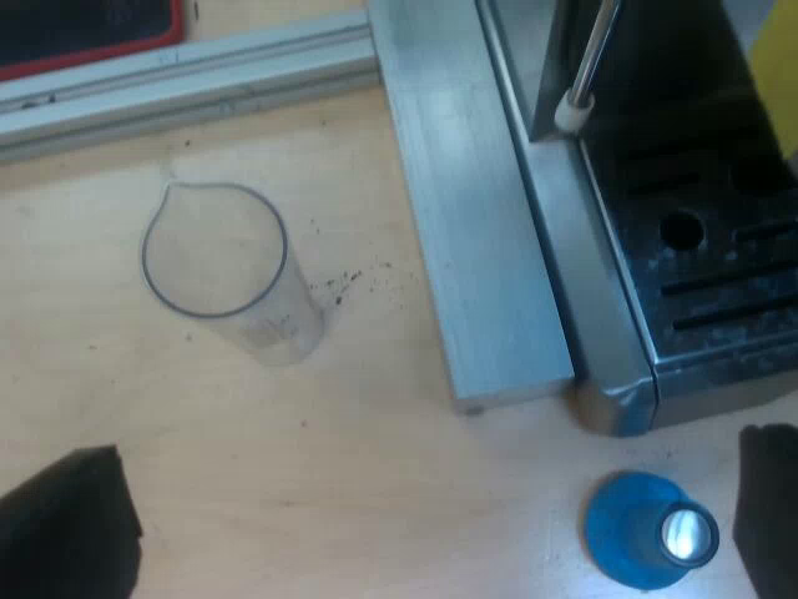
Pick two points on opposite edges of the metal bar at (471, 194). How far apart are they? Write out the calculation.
Actual span ≈ 4.9 cm
Edge pixels: (413, 209), (522, 181)
Span in pixels = sqrt((522 - 413)^2 + (209 - 181)^2) = 113 px
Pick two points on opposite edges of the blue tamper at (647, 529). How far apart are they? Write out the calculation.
Actual span ≈ 4.9 cm
Edge pixels: (609, 577), (681, 489)
Span in pixels = sqrt((681 - 609)^2 + (577 - 489)^2) = 114 px
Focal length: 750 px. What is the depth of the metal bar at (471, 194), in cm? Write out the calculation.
Distance = focal length * actual span / span in pixels = 750 * 4.9 / 113 = 32.5 cm
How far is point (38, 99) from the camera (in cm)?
38.3
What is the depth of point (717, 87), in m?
0.327
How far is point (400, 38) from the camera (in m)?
0.356
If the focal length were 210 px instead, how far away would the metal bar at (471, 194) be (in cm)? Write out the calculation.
Distance = focal length * actual span / span in pixels = 210 * 4.9 / 113 = 9.1 cm
